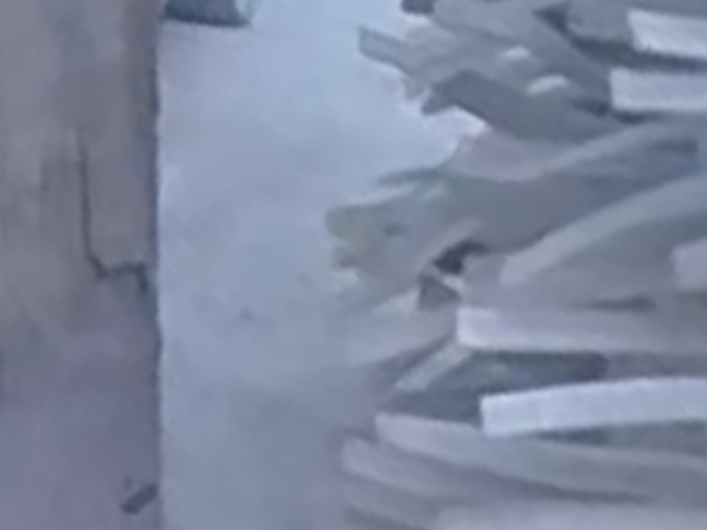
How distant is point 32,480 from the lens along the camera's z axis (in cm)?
172.0

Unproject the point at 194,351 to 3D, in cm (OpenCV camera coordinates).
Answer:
(-17.2, 9.5, 227.8)

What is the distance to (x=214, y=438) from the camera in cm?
208.5

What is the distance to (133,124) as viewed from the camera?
1.647 meters

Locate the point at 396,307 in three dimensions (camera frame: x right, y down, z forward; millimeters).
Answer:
(35, 35, 1744)

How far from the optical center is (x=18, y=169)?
62.57 inches

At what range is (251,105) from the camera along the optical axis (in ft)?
8.907

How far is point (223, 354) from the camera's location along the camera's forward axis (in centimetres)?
230.3

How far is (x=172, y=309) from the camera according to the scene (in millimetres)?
2330

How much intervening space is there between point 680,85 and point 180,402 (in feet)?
3.433

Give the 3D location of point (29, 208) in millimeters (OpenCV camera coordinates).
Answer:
(-250, -44, 1611)

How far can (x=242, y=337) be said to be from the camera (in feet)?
7.651

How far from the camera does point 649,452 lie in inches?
54.39
